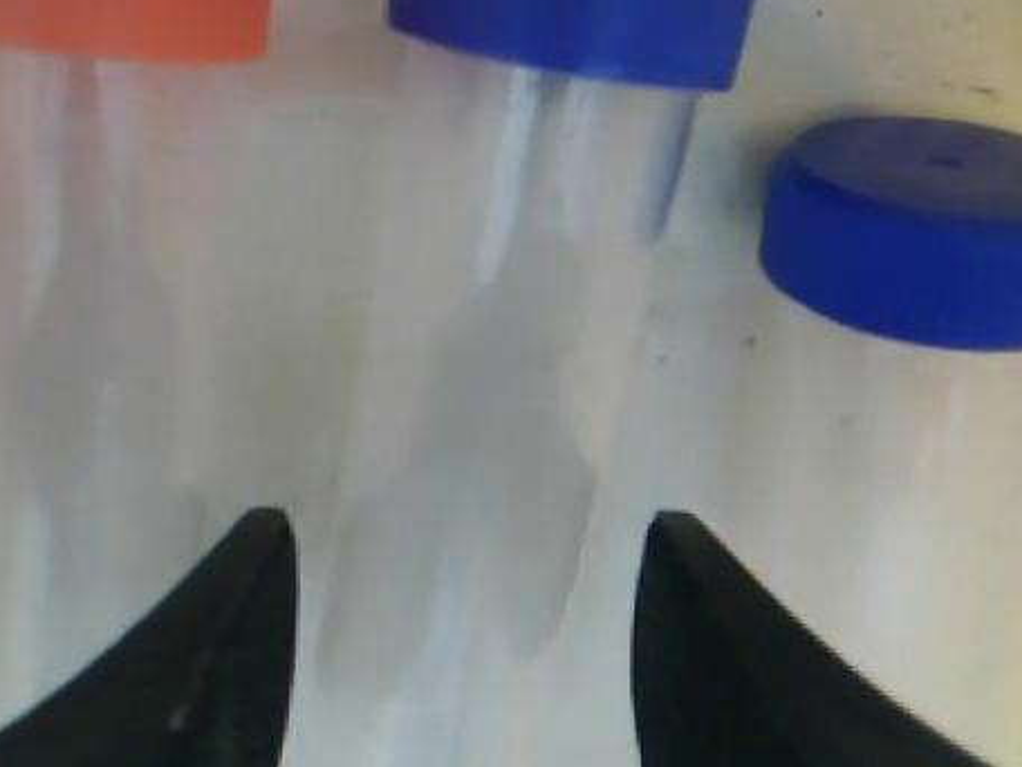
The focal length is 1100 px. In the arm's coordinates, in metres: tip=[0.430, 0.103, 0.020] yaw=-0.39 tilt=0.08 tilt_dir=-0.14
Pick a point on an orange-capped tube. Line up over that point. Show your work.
Orange-capped tube: pixel (88, 25)
Spot straight below the gripper: (461, 498)
Gap right in the picture ~ -0.036 m
Gap up in the picture ~ 0.059 m
Picture right, in the arm's axes = (cos(yaw), sin(yaw)) = (cos(-0.39), sin(-0.39)) = (0.925, -0.380)
Picture up, in the arm's axes = (-sin(yaw), cos(yaw)) = (0.380, 0.925)
Move = gap right * picture right + gap up * picture up = -0.036 * (0.925, -0.380) + 0.059 * (0.380, 0.925) = (-0.011, 0.068) m
New position = tip + move = (0.430, 0.103) + (-0.011, 0.068) = (0.419, 0.171) m
Length of the move = sqrt((-0.011)**2 + 0.068**2) = 0.069 m
Lined up to begin with (within 0.02 m)? 0.069 >= 0.02, so no
